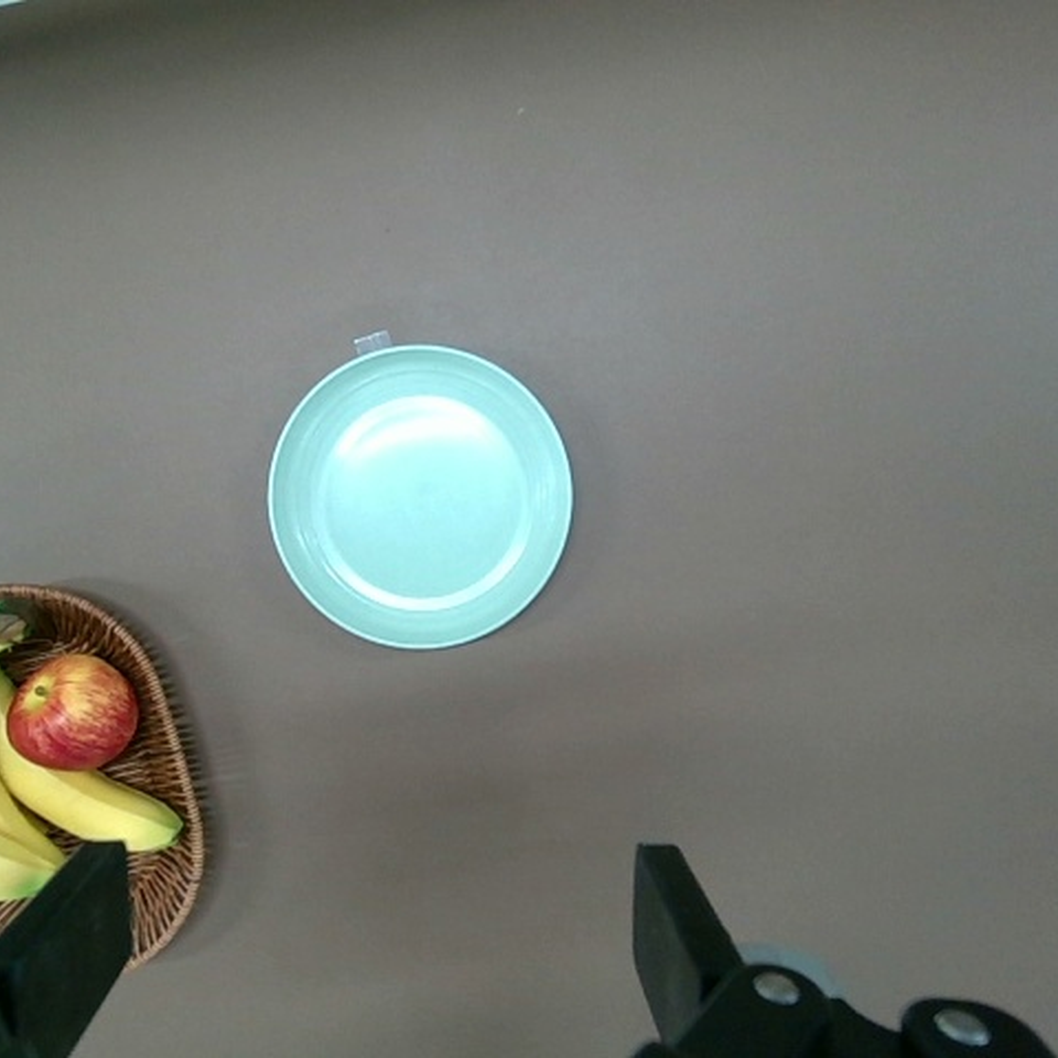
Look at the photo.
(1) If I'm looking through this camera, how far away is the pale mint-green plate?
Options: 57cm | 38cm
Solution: 57cm
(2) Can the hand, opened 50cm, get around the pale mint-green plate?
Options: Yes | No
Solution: Yes
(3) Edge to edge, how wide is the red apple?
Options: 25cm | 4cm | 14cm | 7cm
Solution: 7cm
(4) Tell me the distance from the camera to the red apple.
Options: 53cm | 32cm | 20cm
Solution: 53cm
